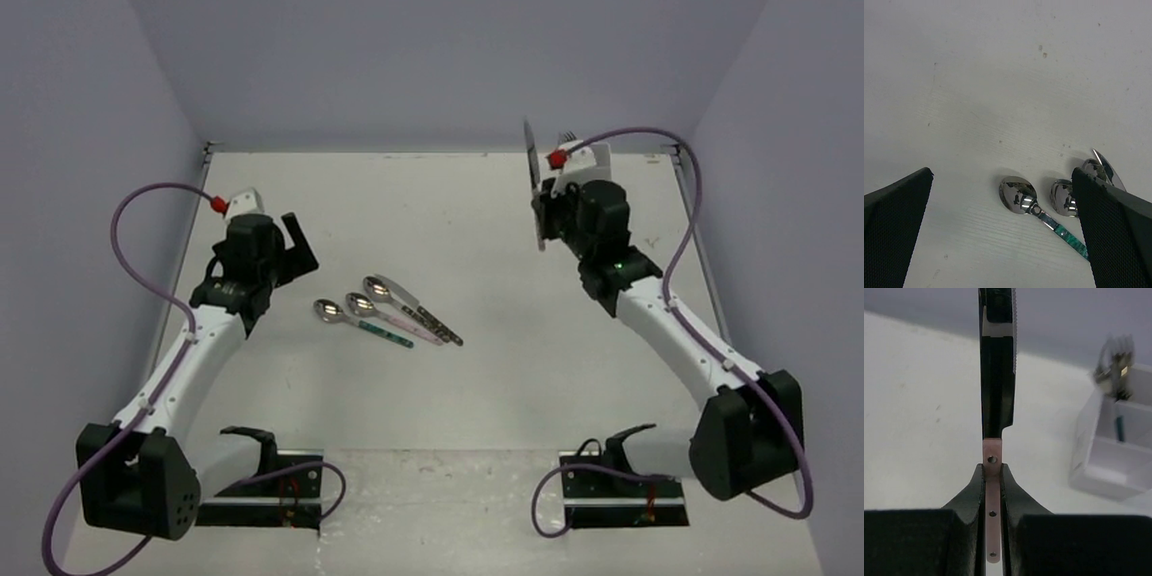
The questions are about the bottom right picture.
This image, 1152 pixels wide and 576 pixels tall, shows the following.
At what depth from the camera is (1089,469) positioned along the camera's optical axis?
15.61 inches

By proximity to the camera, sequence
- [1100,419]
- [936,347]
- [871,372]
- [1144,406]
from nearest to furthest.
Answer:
[1144,406]
[1100,419]
[871,372]
[936,347]

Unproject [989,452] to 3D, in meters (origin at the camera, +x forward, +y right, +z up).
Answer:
(0.120, -0.009, -0.011)

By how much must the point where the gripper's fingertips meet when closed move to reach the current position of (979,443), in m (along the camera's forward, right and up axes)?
(0.254, -0.040, 0.001)

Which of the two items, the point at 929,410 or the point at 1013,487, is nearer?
the point at 1013,487

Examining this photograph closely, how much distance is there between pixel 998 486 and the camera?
120 millimetres

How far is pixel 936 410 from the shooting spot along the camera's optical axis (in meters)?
0.42

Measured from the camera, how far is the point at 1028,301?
445mm

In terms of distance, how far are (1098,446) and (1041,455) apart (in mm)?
96

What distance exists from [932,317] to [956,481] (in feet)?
1.26

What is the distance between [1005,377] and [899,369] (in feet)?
1.40

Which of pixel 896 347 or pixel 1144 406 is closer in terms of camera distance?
pixel 1144 406

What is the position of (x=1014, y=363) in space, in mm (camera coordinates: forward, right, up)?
(104, 3, 30)

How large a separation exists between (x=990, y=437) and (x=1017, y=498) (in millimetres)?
38

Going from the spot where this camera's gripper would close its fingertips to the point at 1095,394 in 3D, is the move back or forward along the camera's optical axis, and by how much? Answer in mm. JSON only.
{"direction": "forward", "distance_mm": 205}

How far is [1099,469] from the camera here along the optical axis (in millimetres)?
395

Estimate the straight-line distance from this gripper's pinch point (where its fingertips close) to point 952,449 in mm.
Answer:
261

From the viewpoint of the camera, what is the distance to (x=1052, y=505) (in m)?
0.36

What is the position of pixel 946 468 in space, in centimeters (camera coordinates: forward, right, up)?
(37.9, -9.9, -6.0)

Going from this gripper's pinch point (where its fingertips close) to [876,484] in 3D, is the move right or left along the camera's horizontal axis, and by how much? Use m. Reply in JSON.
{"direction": "left", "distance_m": 0.200}

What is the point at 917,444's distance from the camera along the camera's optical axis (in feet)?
1.29

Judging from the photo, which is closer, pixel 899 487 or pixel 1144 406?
pixel 1144 406

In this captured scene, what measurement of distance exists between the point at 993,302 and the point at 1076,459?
316mm

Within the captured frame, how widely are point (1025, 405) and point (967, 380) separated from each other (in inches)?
4.91

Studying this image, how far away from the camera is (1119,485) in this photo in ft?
1.02

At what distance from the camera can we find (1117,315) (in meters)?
0.42

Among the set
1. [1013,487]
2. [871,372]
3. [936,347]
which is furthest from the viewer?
[936,347]
